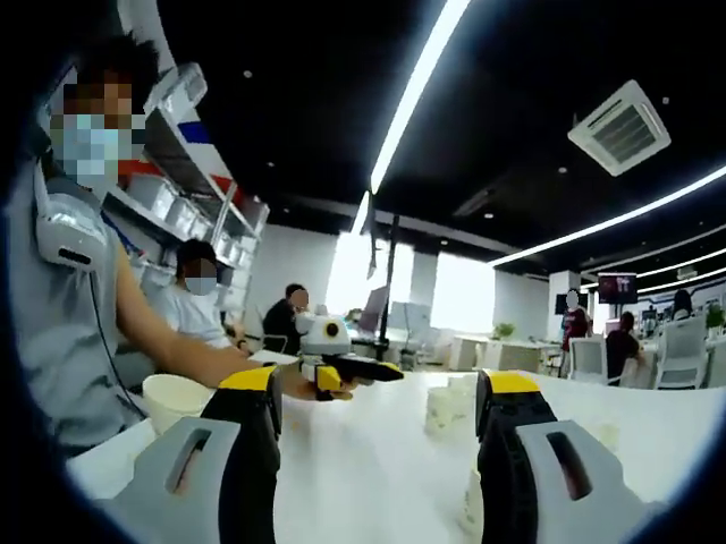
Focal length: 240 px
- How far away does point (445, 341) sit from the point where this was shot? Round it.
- 507 cm
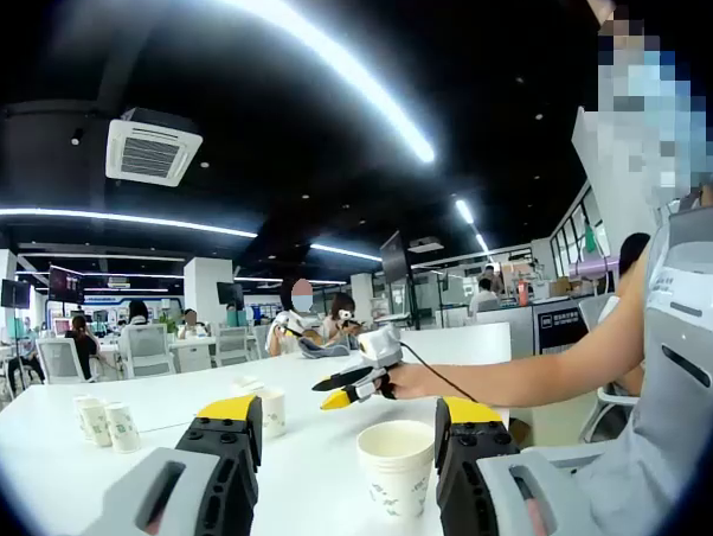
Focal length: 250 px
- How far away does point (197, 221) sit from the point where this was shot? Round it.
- 349 cm
